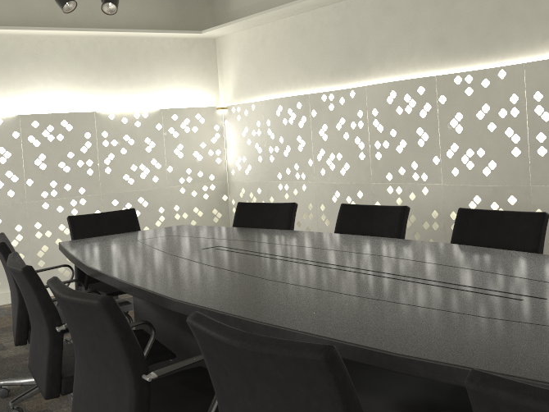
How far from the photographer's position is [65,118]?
5.43m

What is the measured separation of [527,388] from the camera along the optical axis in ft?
3.40

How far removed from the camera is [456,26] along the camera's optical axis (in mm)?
4297

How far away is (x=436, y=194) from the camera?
14.7 feet

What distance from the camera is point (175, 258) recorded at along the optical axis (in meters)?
2.91

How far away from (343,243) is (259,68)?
124 inches

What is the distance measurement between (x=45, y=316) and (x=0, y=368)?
1.68m

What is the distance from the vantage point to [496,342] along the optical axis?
157 cm

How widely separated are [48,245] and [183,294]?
350 cm

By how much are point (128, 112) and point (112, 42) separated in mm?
594

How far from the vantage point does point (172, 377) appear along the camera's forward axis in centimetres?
230

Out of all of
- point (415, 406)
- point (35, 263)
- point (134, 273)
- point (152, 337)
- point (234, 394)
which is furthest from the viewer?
point (35, 263)

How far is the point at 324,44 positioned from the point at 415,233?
5.07 feet

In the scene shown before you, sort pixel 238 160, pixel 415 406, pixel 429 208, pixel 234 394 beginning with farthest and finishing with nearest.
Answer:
pixel 238 160
pixel 429 208
pixel 415 406
pixel 234 394

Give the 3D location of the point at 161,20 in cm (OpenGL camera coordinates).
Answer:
(-96, 157, -606)

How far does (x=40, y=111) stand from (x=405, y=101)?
9.09 feet

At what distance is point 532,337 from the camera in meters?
1.59

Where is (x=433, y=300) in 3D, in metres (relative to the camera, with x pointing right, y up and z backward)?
(0.42, -0.25, -1.96)

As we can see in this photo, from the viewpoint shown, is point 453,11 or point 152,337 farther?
point 453,11

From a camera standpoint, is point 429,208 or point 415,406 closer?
point 415,406

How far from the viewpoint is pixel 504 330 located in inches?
65.2

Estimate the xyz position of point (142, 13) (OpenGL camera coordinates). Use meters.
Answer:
(-1.11, 1.61, -5.95)

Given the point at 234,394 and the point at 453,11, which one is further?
the point at 453,11
